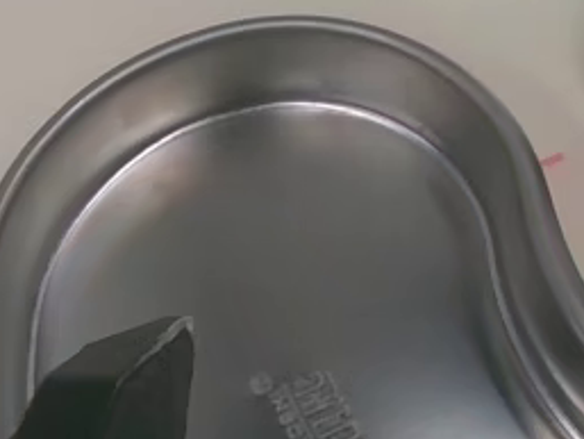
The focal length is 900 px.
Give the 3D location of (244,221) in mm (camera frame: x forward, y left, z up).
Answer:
(188, 9, -1)

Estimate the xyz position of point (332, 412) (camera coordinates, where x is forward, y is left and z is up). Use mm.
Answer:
(165, -8, -36)

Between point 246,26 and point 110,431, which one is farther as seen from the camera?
point 246,26

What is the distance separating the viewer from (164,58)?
0.19 meters

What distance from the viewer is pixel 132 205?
0.19 m

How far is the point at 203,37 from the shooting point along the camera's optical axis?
193 mm

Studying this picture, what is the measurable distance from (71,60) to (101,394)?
0.507 ft

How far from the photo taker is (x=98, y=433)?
7.1 cm

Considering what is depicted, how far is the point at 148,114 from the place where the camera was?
19.2cm

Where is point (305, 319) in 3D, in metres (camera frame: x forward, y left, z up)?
(0.176, -0.003, -0.020)

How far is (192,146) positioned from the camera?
0.20m

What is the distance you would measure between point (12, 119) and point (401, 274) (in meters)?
0.10

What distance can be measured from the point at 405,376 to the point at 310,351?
1.9 centimetres

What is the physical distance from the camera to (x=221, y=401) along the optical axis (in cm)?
16.8

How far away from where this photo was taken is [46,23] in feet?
0.74

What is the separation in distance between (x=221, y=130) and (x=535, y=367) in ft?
0.27

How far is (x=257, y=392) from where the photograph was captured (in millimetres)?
168

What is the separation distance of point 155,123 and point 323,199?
1.54 inches

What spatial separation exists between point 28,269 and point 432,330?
0.08m
